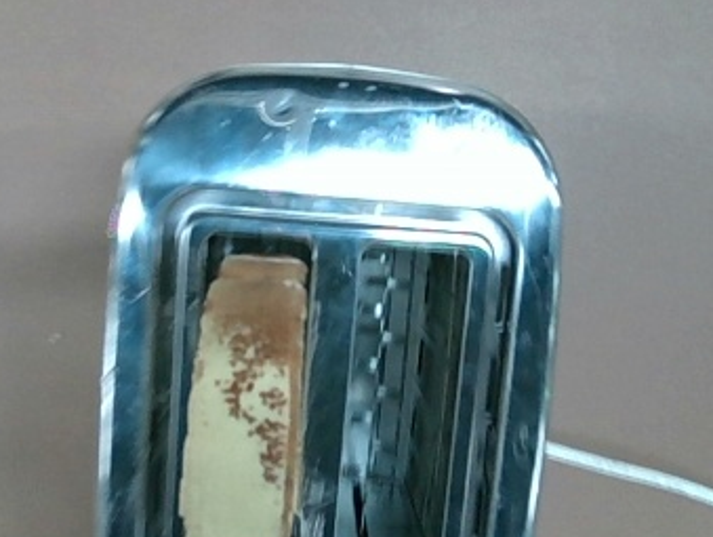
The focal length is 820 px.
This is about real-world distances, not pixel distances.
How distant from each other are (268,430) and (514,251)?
0.149m

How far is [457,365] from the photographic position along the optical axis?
294mm

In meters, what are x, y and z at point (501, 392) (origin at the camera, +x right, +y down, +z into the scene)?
(0.049, 0.042, 0.282)

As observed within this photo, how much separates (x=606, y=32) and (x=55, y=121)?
11.92 inches

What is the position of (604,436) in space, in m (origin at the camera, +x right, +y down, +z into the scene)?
(0.139, 0.095, 0.472)

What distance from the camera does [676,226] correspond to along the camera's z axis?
1.508 feet

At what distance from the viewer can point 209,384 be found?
0.149m

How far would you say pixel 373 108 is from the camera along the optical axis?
0.867ft

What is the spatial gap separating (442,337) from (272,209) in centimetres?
9.7

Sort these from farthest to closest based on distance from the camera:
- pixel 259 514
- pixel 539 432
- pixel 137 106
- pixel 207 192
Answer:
1. pixel 137 106
2. pixel 539 432
3. pixel 207 192
4. pixel 259 514

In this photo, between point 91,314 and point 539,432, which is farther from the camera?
point 91,314

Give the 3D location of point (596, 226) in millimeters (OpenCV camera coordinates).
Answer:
(131, -23, 457)

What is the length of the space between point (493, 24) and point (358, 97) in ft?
0.676

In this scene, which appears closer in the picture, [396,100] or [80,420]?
[396,100]

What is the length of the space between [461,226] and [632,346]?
234mm

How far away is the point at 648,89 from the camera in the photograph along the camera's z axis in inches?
17.72

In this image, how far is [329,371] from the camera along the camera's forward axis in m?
0.281

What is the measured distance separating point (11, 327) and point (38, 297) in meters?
0.023

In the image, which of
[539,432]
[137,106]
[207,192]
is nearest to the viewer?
[207,192]

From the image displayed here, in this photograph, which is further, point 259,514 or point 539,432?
point 539,432

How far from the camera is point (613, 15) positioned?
1.458 feet

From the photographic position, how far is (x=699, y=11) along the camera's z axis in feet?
1.466

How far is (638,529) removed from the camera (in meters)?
0.479
